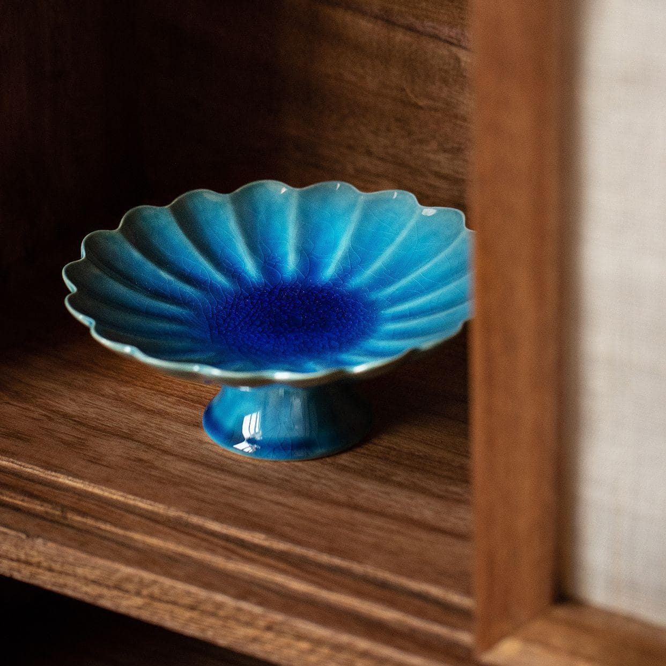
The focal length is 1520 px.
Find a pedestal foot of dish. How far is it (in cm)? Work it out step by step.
Location: (288, 421)
Endpoints: (203, 422), (369, 418)
Span in the image = √((369 - 203)² + (422 - 418)²) = 166 px
True span ≈ 6.6 cm
Depth = focal length · true span / span in the image = 1520 · 6.6 / 166 = 60.4 cm
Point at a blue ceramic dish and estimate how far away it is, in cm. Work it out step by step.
Location: (275, 300)
Endpoints: (66, 303), (468, 297)
Span in the image = √((468 - 66)² + (303 - 297)²) = 402 px
True span ≈ 16.7 cm
Depth = focal length · true span / span in the image = 1520 · 16.7 / 402 = 63.1 cm
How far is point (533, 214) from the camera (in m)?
0.447
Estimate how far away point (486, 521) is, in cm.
47.4
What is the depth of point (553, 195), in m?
0.447
